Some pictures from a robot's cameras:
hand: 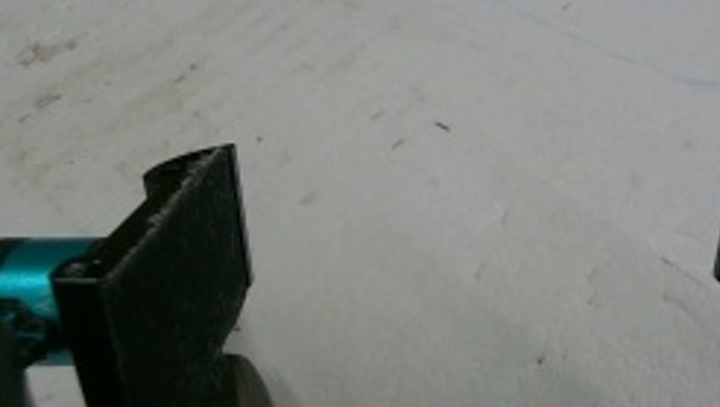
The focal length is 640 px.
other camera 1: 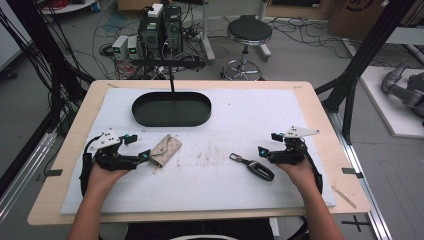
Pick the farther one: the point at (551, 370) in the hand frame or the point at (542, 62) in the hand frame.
the point at (542, 62) in the hand frame
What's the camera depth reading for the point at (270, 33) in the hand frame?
238 mm
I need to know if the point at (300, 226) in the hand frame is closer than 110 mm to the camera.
no
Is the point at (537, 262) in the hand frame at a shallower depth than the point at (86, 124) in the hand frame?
yes
